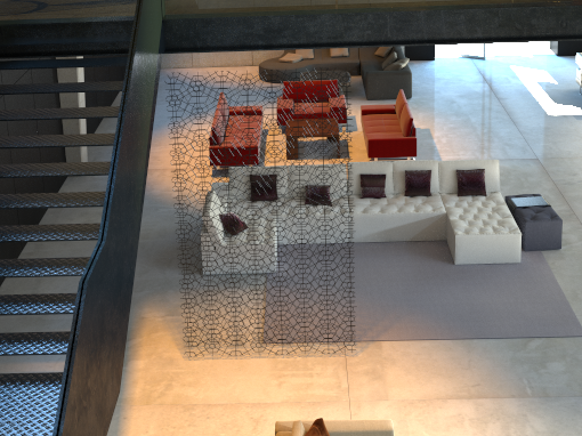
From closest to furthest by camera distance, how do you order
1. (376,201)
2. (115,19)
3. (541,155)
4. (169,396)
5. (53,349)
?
(53,349), (115,19), (169,396), (376,201), (541,155)

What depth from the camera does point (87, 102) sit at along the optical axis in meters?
18.2

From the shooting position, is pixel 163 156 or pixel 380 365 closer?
pixel 380 365

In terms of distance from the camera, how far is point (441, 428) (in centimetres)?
1003

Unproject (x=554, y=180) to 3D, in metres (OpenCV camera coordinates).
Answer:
(4.12, -0.59, 15.82)

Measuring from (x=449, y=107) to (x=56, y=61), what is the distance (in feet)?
36.9

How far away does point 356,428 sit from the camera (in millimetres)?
9036

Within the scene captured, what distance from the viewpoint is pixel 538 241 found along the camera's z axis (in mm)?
13465

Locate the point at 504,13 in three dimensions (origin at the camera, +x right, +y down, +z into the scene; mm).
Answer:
(2129, -2033, 9827)

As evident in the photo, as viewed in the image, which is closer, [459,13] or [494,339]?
[459,13]

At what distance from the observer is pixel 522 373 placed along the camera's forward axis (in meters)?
10.9

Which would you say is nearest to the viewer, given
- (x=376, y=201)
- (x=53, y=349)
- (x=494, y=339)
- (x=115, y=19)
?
(x=53, y=349)

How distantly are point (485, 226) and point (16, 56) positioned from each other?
256 inches

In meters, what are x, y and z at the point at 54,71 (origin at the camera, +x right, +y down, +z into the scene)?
(-3.78, -2.34, 15.78)

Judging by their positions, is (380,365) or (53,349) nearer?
(53,349)

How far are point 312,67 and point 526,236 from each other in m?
9.44

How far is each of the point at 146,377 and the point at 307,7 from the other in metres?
7.01

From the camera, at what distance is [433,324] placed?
11.8 meters

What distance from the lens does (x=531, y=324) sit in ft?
38.6

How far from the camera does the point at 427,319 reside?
12.0 m

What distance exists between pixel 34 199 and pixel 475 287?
617 centimetres

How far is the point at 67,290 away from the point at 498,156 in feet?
25.3

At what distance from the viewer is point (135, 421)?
1028cm
